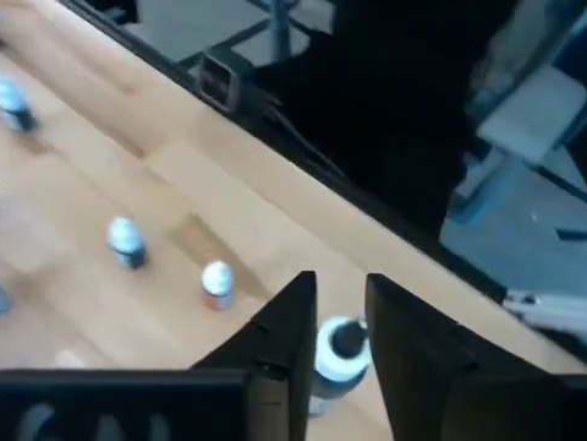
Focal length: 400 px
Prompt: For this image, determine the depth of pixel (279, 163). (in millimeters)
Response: It's roughly 374 millimeters from the lens.

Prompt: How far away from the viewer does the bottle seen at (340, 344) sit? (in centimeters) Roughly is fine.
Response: Estimated at 17 centimeters.

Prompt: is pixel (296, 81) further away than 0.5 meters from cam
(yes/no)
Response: yes

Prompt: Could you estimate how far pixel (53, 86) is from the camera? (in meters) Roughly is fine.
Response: About 0.38 meters from the camera.

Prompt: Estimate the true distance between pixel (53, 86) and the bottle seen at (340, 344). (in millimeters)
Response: ~373 millimeters

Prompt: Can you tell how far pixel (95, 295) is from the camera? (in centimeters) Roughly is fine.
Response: About 27 centimeters from the camera.

